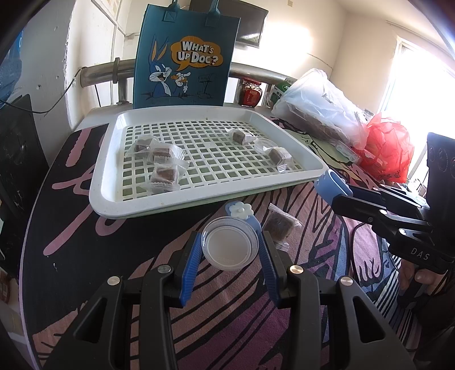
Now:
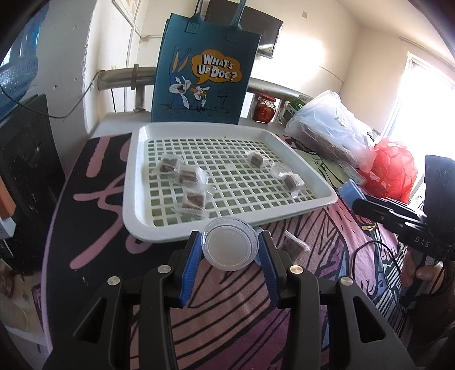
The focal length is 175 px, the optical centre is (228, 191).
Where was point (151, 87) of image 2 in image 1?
[132, 78]
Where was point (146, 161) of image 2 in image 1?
[122, 145]
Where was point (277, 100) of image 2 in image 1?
[263, 84]
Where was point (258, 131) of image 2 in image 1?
[241, 111]
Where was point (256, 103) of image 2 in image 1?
[241, 88]
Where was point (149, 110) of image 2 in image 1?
[131, 101]
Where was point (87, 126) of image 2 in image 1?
[70, 122]
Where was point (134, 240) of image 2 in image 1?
[104, 222]
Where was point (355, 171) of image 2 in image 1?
[348, 149]
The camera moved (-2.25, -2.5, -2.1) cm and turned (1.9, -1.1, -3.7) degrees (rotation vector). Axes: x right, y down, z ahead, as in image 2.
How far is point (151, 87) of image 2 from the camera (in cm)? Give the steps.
Match in image 1: (132, 78)
Lens distortion: too large to triangulate
Depth by eye ≈ 42.9 cm
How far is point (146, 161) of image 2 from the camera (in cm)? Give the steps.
Match in image 1: (122, 145)
Lens distortion: too large to triangulate
Depth by eye ≈ 25.0 cm
